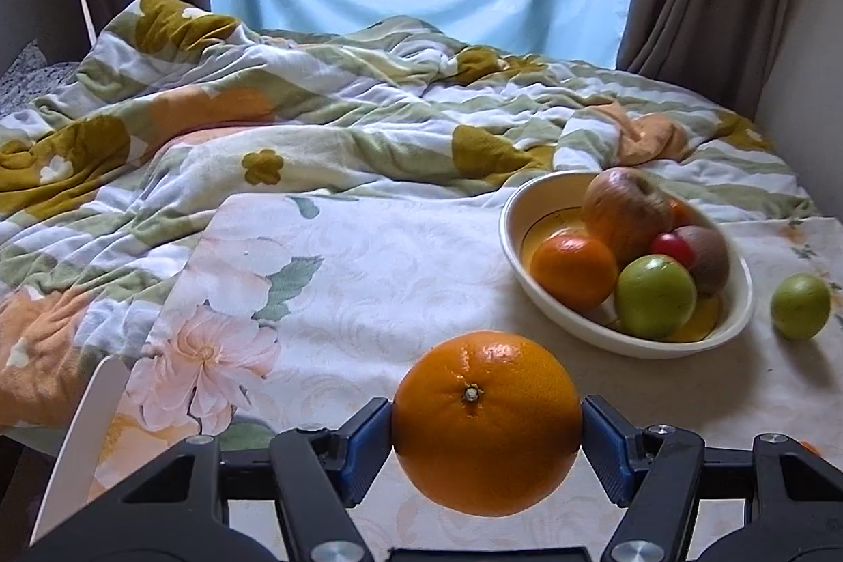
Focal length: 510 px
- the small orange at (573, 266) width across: 0.052 m
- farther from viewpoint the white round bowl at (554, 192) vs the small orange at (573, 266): the white round bowl
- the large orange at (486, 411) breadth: 0.049 m
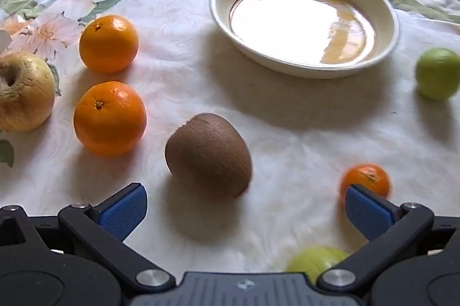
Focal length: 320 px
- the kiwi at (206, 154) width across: 0.057 m
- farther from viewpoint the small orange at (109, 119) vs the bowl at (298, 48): the bowl
